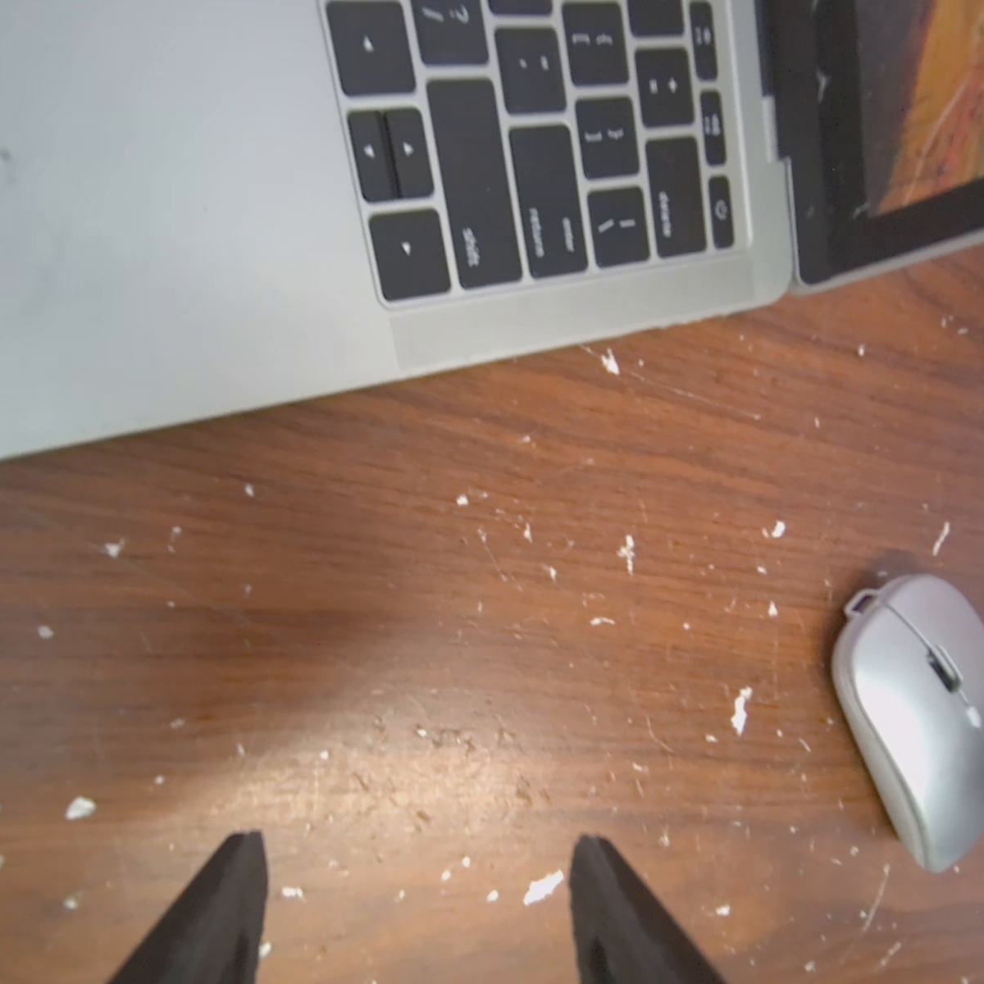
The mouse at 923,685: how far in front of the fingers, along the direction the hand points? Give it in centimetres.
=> 9.1 centimetres
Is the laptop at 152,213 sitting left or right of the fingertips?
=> left
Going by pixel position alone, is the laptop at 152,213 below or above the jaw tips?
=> above
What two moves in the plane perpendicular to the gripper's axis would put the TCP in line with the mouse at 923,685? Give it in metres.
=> right 0.186 metres; down 0.052 metres
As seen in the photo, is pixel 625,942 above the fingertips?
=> no
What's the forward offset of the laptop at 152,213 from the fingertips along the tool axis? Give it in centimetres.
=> 6.6 centimetres
